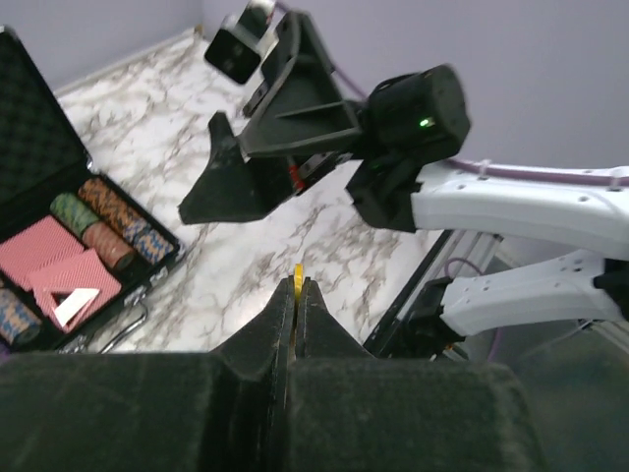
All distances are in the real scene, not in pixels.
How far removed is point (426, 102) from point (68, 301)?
514mm

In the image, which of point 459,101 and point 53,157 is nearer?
point 459,101

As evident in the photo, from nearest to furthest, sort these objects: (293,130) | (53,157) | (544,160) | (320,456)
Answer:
1. (320,456)
2. (293,130)
3. (53,157)
4. (544,160)

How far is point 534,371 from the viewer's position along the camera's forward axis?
658 millimetres

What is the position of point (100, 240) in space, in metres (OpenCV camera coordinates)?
(-0.310, 0.000, 0.547)

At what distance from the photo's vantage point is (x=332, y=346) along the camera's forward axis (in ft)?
0.272

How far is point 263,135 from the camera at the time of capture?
219 millimetres

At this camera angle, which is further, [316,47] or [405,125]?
[405,125]

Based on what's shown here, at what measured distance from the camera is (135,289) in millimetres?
534

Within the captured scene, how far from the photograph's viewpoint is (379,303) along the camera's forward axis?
0.655m

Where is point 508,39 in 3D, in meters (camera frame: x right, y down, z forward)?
(0.272, -0.285, 0.541)

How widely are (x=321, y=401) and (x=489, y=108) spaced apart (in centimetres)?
69.1

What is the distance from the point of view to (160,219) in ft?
2.082

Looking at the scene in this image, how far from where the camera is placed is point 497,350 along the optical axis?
663 millimetres

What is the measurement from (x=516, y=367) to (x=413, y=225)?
431 millimetres

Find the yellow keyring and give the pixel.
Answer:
(297,278)

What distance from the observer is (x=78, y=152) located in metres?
0.590

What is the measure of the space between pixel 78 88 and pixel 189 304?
0.489m
